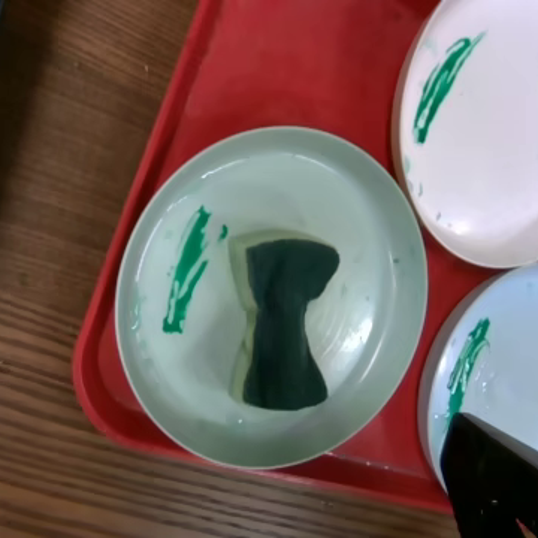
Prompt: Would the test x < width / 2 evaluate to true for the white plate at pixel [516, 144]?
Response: no

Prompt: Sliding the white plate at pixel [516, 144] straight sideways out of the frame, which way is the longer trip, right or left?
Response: left

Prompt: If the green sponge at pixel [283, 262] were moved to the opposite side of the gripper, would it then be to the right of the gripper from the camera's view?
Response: no

